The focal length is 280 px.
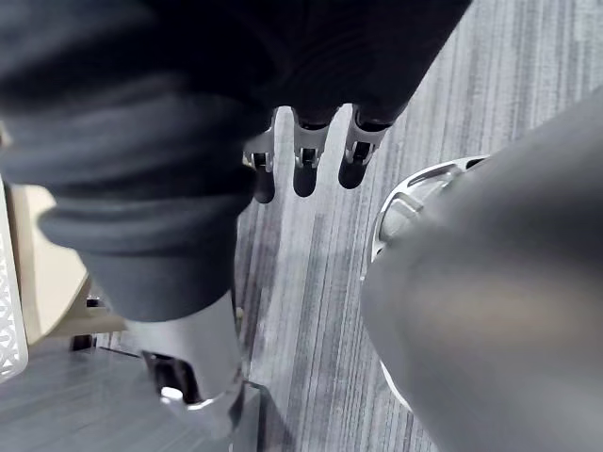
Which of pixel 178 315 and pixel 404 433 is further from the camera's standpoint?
pixel 404 433

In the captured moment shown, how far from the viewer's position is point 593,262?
83 millimetres

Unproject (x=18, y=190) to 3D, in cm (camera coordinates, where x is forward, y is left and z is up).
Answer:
(31.5, 30.5, 5.0)

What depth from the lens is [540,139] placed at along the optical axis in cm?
12.5

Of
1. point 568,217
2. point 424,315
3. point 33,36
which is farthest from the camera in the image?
point 424,315

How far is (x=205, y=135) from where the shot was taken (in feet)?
0.152

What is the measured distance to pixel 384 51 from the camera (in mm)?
67

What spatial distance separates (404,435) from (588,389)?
57.7 centimetres

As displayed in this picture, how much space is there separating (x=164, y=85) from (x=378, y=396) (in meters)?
0.641

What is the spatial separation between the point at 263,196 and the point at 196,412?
0.128 m

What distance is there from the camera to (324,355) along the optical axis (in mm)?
598

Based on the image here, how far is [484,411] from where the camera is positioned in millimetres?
108

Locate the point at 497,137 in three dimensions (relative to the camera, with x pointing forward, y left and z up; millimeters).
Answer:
(534, -383, 184)

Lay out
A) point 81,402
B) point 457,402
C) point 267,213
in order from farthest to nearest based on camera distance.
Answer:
point 267,213, point 81,402, point 457,402

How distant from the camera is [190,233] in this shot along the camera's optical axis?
5.2 centimetres

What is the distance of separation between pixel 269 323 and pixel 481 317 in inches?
22.50

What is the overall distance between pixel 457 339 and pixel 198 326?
11.6 centimetres

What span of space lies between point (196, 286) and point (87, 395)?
626 millimetres

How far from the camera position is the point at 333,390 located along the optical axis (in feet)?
1.918

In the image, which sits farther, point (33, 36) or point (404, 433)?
point (404, 433)

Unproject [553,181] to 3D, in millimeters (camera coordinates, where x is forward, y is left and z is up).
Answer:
(102, -94, 20)

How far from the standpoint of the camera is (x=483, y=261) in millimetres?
121

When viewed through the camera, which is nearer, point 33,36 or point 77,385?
point 33,36
